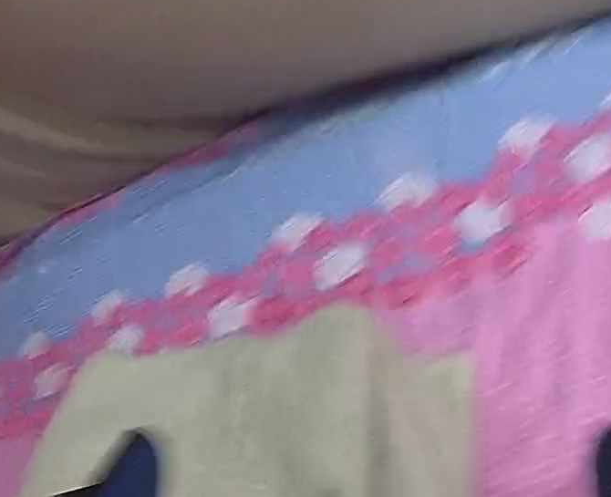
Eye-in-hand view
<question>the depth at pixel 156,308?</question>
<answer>approx. 50.2 cm</answer>
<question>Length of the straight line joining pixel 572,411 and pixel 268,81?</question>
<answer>approx. 43.3 cm</answer>
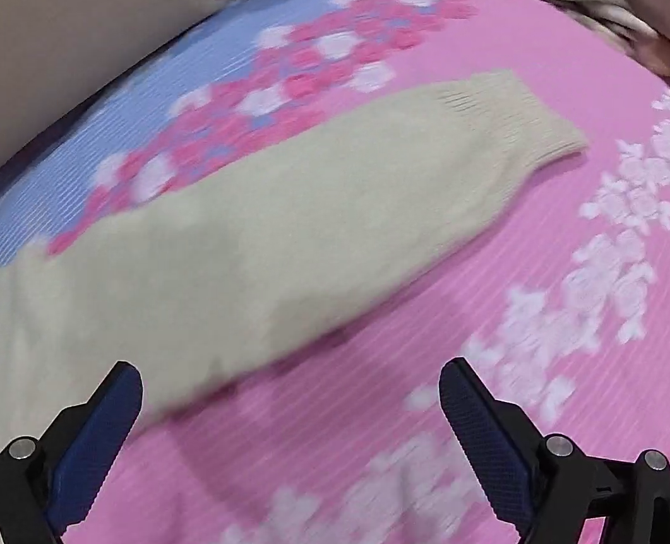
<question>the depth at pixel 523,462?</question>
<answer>approx. 7.0 cm</answer>
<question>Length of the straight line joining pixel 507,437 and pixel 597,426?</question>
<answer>approx. 10.5 cm</answer>
